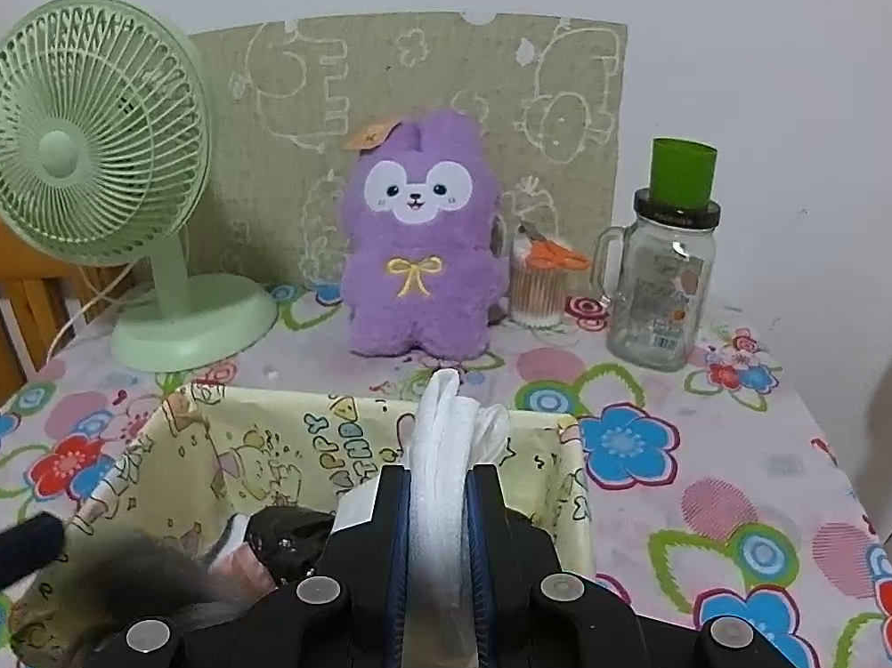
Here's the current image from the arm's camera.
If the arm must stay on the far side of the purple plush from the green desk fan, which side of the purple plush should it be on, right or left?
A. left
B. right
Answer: B
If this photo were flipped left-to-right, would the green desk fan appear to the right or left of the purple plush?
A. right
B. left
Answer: A
